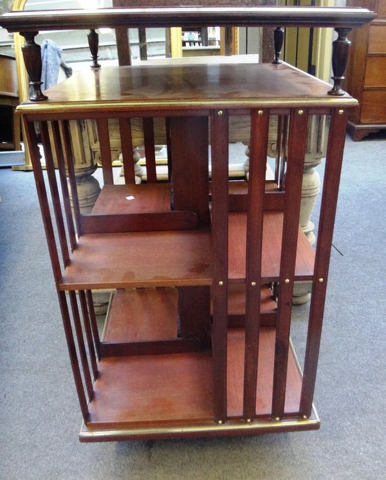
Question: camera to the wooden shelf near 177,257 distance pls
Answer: Around 47.9 inches

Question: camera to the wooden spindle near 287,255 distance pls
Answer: Around 45.6 inches

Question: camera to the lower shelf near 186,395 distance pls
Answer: Around 53.4 inches

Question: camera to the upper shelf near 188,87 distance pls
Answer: Around 45.4 inches

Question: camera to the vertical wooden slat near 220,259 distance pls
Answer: Around 45.3 inches

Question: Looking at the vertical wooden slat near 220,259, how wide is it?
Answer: Around 0.8 inches

